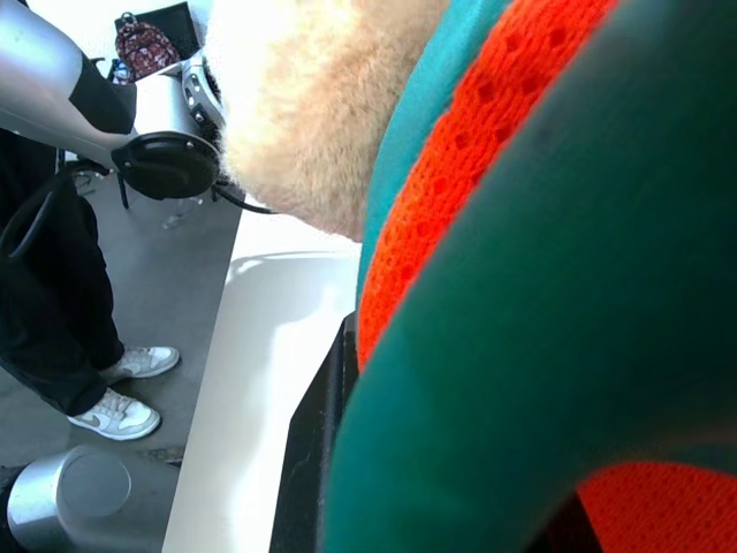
1. distance from camera to the point at 42,475?
Approximately 324 mm.
2. distance from camera to the point at 266,358?
Approximately 330 mm.
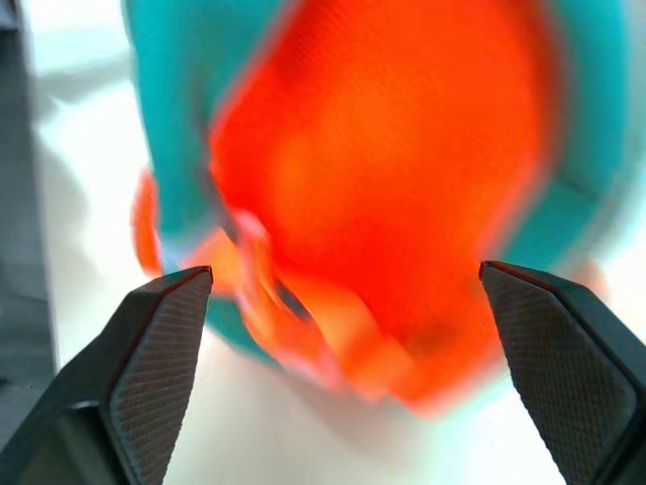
3. distance from camera to the point at 531,385?
Approximately 81 mm.
4. distance from camera to the point at 585,291?
Approximately 73 mm.
